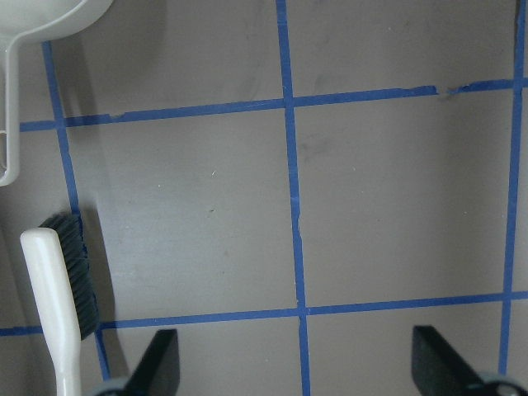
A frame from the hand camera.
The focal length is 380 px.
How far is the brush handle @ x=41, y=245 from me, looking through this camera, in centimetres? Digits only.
37.6
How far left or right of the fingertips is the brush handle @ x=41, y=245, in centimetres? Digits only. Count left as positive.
23.4
